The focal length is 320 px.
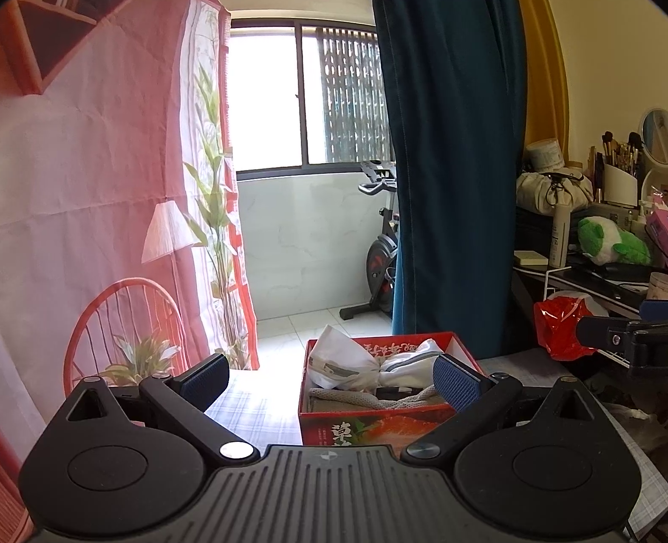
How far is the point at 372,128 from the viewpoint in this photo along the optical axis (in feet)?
7.752

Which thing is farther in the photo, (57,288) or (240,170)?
(240,170)

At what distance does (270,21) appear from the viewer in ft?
5.895

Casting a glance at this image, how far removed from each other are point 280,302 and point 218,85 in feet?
5.310

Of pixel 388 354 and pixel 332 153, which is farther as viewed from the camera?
pixel 332 153

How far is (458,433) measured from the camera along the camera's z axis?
0.210ft

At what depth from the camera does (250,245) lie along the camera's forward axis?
2123 millimetres

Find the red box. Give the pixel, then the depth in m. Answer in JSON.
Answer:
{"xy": [378, 424], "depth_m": 0.420}

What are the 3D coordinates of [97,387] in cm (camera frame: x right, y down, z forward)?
(-7.3, 3.5, 7.3)

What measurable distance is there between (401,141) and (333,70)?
1985 millimetres

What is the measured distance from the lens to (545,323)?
1.742 feet

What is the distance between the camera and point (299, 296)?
2.312 meters

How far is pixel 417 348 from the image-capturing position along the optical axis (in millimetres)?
632

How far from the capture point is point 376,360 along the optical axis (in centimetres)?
63.9

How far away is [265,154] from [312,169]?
35.6cm

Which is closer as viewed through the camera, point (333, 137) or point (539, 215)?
point (539, 215)

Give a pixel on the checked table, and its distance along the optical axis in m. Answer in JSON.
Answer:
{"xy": [251, 407], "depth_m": 0.616}

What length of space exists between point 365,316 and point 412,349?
157.7 cm

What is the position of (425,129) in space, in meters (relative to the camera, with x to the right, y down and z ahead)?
(0.193, -0.300, 0.608)
